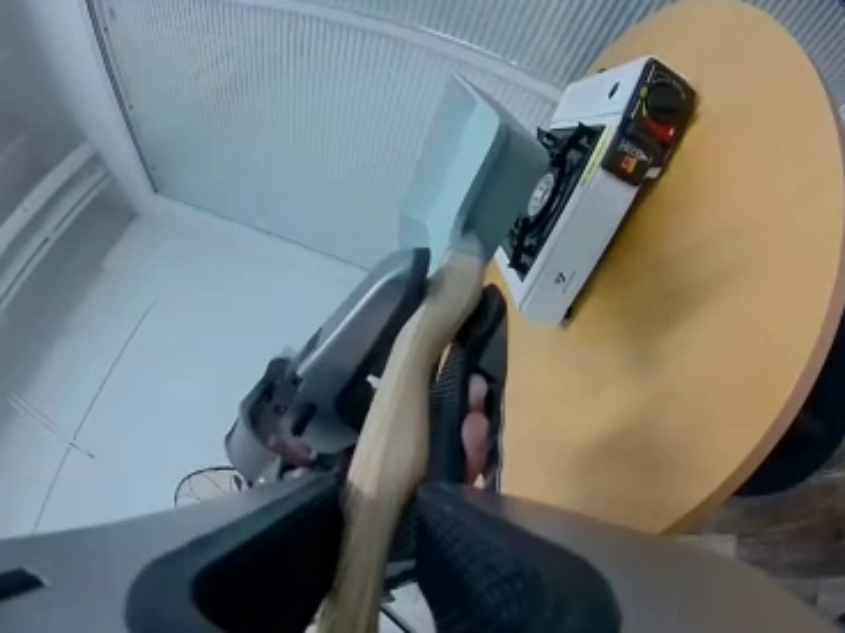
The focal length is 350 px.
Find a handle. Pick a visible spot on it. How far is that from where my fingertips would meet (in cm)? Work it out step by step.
Where the fingertips would meet: at (361, 461), depth: about 10.7 cm
Handle: at (391, 459), depth: about 10.3 cm
Ahead = object depth - fingertip depth = 10.3 - 10.7 = -0.4 cm
Right of the fingertips: about 1.0 cm
Down from the fingertips: about -0.2 cm
Total distance = sqrt(ahead^2 + right^2 + down^2) = sqrt((-0.4)^2 + 1.0^2 + (-0.2)^2) = 1.1 cm
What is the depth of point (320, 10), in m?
0.74
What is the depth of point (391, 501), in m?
0.10
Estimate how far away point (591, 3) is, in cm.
54.3
